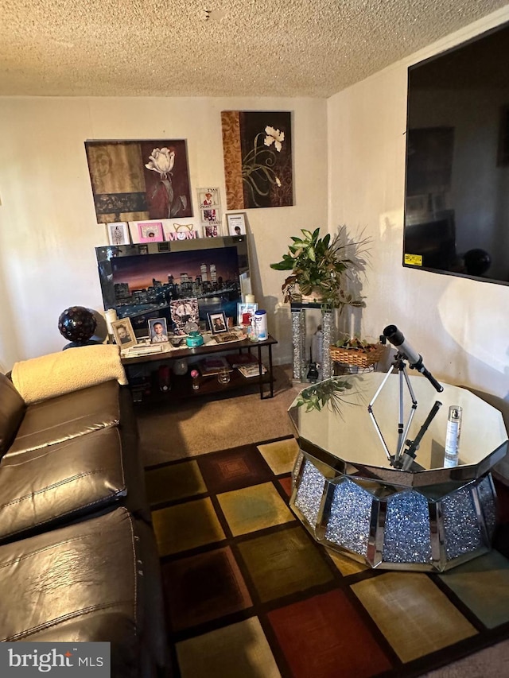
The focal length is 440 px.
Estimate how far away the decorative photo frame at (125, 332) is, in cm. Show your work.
Endpoints: (119, 319), (128, 347)
True size ~ 21.8 cm
Size in the image = sqrt((128 - 119)**2 + (347 - 319)**2) = 29 px
Distance = focal length * true size / size in the image = 440 * 21.8 / 29 = 330.8 cm
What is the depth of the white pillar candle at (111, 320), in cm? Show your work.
Endpoints: (107, 309), (112, 334)
True size ~ 18.3 cm
Size in the image = sqrt((112 - 107)**2 + (334 - 309)**2) = 25 px
Distance = focal length * true size / size in the image = 440 * 18.3 / 25 = 322.1 cm
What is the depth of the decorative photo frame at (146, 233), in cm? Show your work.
Endpoints: (130, 233), (163, 230)
True size ~ 25.6 cm
Size in the image = sqrt((163 - 130)**2 + (233 - 230)**2) = 33 px
Distance = focal length * true size / size in the image = 440 * 25.6 / 33 = 341.3 cm
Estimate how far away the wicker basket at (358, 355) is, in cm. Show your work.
Endpoints: (329, 354), (384, 352)
True size ~ 38.5 cm
Size in the image = sqrt((384 - 329)**2 + (354 - 352)**2) = 55 px
Distance = focal length * true size / size in the image = 440 * 38.5 / 55 = 308.0 cm
